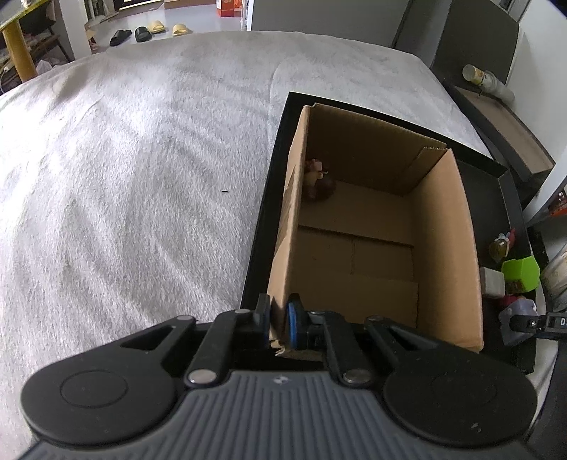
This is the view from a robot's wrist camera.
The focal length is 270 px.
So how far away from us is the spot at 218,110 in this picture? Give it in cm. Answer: 32.7cm
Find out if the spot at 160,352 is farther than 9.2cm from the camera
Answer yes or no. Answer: no
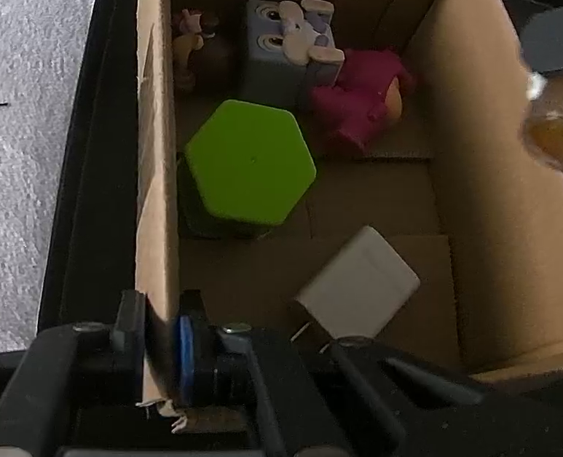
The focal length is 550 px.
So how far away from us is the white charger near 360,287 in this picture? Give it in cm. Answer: 21.2cm
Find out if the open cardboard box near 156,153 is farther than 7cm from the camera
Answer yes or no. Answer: yes
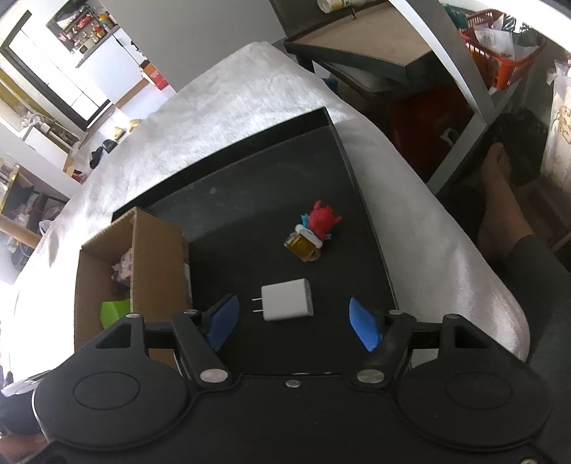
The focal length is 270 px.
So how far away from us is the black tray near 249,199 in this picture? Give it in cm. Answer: 32.0cm
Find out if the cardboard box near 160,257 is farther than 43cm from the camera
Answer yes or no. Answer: no
